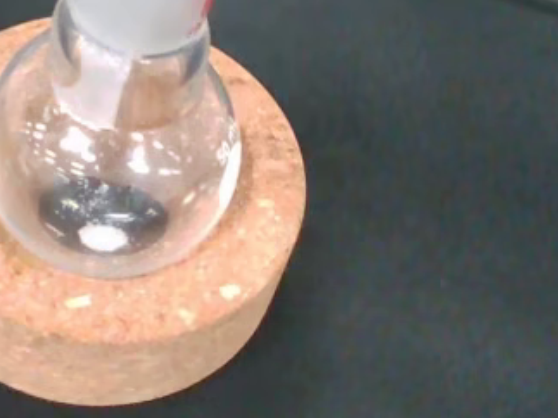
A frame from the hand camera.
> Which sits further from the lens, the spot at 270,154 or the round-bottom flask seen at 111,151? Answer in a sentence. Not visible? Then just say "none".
The spot at 270,154 is the farther one.
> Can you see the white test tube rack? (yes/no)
no
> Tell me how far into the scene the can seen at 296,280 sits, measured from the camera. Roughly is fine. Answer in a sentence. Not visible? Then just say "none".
none
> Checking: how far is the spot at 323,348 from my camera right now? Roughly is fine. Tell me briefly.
Roughly 0.22 m.
